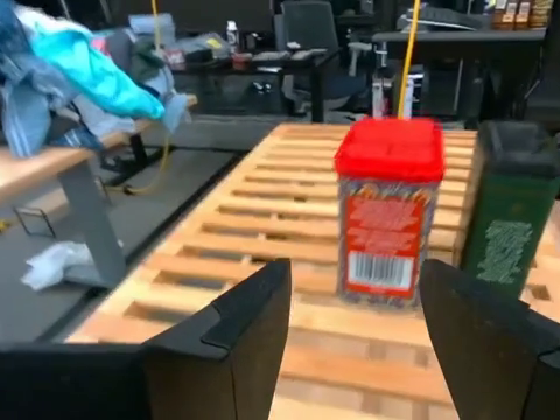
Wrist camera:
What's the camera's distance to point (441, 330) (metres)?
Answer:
That's 0.088m.
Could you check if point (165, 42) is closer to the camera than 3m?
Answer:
Yes.
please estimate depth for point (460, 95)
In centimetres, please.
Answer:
I'd estimate 308.0cm.
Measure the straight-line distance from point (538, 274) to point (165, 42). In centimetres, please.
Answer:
I get 251.3cm.
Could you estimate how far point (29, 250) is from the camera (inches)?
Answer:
I'd say 80.3in.
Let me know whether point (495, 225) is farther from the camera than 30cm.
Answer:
No.
